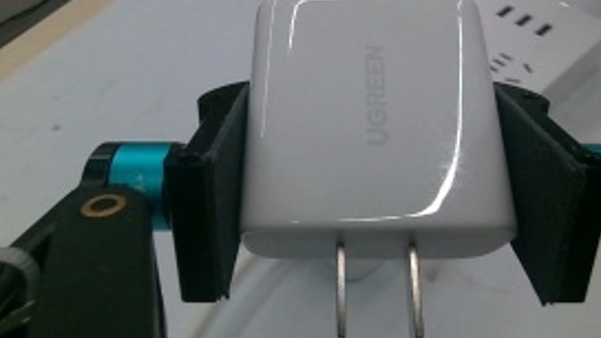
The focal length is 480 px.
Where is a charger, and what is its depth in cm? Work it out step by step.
Pixel: (378, 182)
Edges: (246, 167), (504, 167)
Span in pixels = 504 − 246 = 258 px
True span ≈ 4.9 cm
Depth = focal length × true span ÷ span in pixels = 480 × 4.9 ÷ 258 = 9.1 cm
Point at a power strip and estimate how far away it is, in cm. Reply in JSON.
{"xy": [544, 38], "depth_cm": 28.5}
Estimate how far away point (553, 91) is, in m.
0.271
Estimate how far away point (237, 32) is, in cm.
38.2
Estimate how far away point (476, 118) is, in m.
0.095
